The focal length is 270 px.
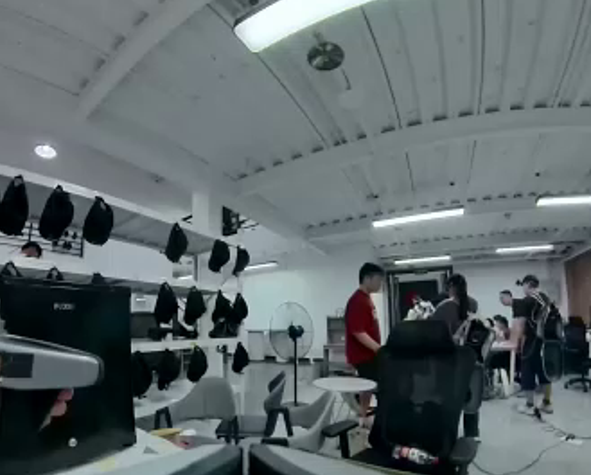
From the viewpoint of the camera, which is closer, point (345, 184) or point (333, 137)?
point (333, 137)

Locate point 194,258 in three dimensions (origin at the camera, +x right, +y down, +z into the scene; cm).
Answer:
(-100.9, 18.3, 262.5)

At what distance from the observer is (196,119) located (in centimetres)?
236.8

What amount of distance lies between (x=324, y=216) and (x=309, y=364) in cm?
295.1

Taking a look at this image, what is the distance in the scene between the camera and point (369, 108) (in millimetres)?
2417

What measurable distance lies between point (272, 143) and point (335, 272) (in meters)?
3.410

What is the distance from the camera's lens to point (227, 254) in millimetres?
2087

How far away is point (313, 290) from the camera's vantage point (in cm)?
565.0

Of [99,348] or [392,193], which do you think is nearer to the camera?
[99,348]

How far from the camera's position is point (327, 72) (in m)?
2.030

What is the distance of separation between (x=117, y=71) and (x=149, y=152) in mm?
966

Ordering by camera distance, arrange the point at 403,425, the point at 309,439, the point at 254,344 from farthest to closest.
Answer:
the point at 254,344 > the point at 403,425 > the point at 309,439

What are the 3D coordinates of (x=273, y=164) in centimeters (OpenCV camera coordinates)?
(-23.6, -84.8, 321.5)

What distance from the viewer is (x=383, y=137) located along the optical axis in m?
2.670

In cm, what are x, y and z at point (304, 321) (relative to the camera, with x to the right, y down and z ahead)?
(13.5, 106.7, 340.7)

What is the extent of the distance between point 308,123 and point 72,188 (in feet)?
6.702

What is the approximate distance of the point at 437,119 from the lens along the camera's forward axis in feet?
8.182

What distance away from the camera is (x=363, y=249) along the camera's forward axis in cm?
559.4

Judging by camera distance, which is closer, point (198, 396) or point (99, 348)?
point (99, 348)

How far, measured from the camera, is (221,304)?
1.932 meters

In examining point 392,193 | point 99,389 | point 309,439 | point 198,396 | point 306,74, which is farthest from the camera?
point 392,193

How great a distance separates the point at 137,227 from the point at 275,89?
1.518m

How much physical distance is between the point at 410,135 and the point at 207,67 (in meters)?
1.826
